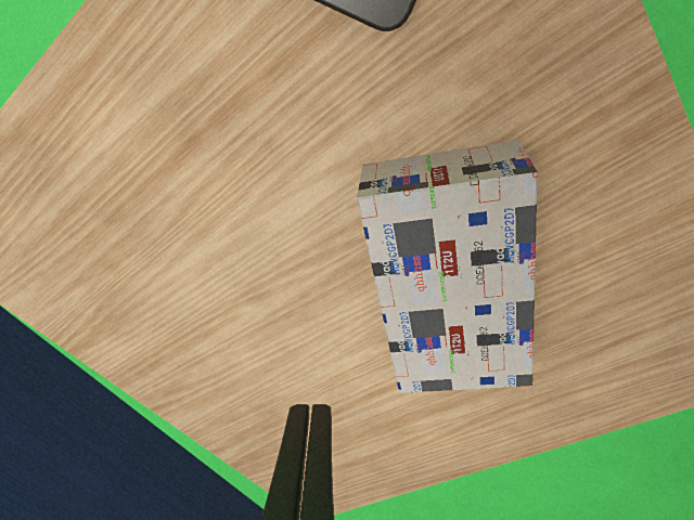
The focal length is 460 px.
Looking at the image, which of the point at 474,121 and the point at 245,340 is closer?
the point at 474,121

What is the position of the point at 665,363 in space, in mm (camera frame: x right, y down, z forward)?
(192, 62, 277)

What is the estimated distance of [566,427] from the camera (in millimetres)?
319

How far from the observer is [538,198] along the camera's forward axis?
225mm

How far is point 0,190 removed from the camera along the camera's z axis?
25.3 cm

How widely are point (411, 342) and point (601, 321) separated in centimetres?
11.6

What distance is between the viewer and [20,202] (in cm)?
25.7

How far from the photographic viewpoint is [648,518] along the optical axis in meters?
0.374

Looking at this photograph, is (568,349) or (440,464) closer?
(568,349)

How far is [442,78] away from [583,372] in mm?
204

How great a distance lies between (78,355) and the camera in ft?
1.075

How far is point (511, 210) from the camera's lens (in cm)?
18.9

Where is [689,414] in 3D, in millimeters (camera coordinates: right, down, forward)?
(224, 101, 301)

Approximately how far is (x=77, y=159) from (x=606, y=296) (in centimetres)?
29.2

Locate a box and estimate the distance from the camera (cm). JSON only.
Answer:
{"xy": [454, 264], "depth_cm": 20.7}

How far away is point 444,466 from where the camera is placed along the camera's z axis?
0.360 meters

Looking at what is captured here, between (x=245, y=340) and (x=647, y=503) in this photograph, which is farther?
(x=647, y=503)

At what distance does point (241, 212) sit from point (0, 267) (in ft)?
0.547
